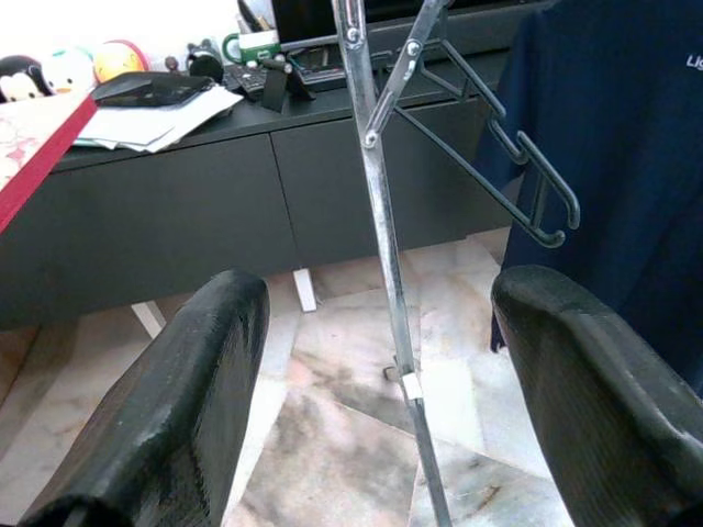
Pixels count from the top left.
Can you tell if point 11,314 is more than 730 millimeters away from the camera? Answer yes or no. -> yes
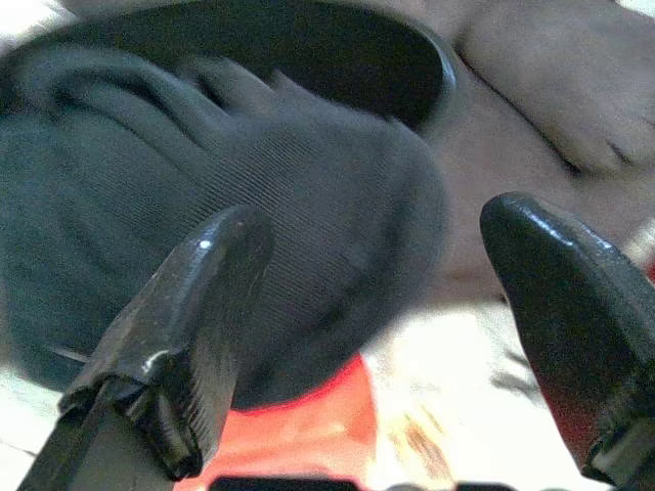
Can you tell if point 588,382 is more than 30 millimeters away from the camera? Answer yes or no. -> yes
